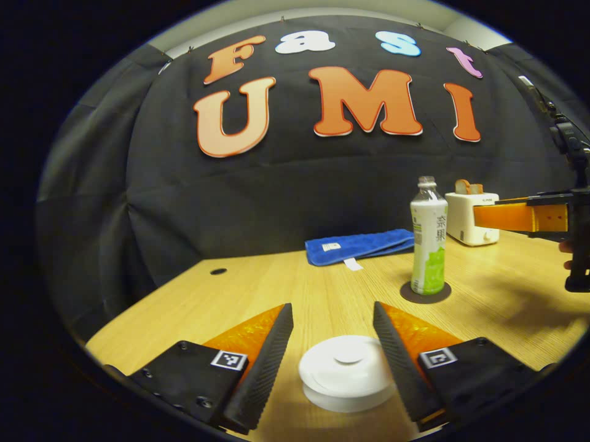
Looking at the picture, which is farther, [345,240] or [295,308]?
[345,240]

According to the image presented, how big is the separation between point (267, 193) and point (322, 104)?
37.2 cm

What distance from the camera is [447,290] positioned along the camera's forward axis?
245 mm

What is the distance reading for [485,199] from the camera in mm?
330

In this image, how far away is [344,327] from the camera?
24.0 cm

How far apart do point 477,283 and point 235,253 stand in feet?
2.38

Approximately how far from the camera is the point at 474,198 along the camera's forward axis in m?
0.35

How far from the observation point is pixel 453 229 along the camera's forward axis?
461 mm

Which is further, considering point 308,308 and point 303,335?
point 308,308

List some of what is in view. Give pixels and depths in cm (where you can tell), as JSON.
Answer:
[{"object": "water bottle", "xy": [429, 244]}, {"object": "tabletop", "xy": [315, 288], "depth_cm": 39.1}, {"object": "teacup lid", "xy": [346, 372]}, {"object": "dark round coaster", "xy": [426, 299], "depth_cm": 24.4}]

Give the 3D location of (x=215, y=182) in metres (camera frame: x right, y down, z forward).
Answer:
(-0.277, -0.150, 0.627)

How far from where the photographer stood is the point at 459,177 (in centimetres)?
48.7

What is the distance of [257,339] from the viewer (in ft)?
0.31

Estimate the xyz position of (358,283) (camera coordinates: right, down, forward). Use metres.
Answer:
(0.129, 0.148, 0.374)

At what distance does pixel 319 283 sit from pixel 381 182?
38.2 centimetres

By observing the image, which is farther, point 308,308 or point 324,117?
point 324,117

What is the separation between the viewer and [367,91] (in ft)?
1.54

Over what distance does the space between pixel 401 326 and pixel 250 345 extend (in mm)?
91
